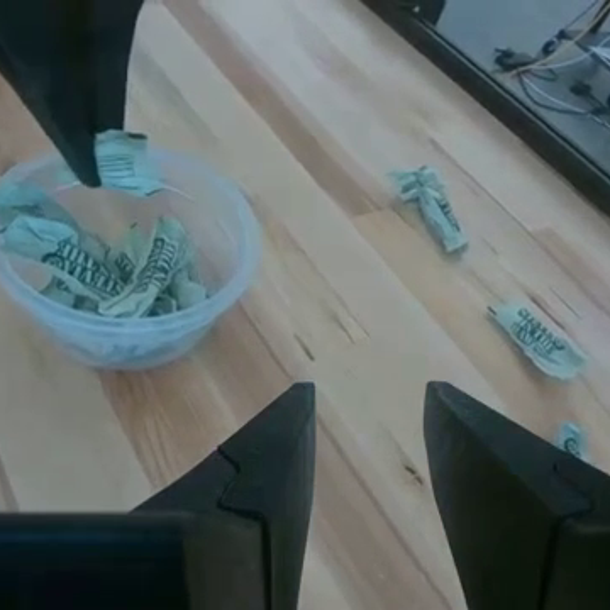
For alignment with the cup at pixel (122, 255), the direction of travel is left.
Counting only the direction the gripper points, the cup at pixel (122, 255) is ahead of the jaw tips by 13.7 cm.
